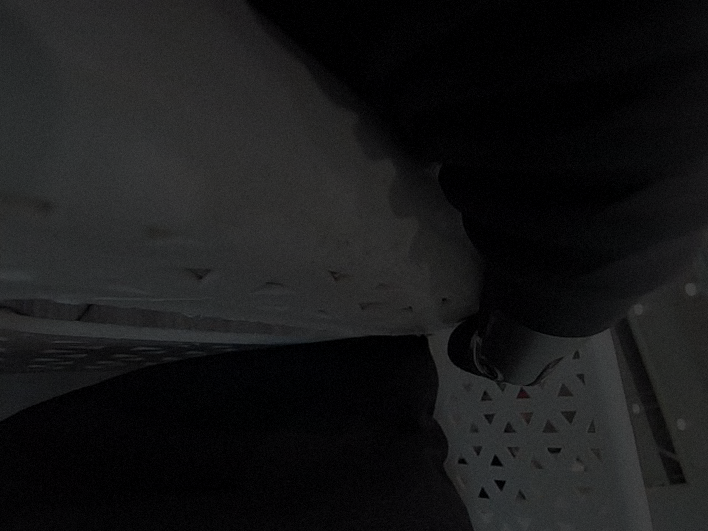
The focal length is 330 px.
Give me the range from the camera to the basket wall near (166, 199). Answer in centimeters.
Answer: 4.6 centimetres, roughly.
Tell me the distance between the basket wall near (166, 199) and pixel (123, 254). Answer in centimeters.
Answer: approx 1.6 centimetres
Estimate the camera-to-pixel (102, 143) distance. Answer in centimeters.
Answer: The camera is 4.0 centimetres from pixel (102, 143).
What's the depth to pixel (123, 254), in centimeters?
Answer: Approximately 5.4 centimetres.
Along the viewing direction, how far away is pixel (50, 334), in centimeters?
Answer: I'd estimate 7.5 centimetres.
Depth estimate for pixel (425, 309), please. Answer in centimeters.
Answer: About 9.6 centimetres from the camera.
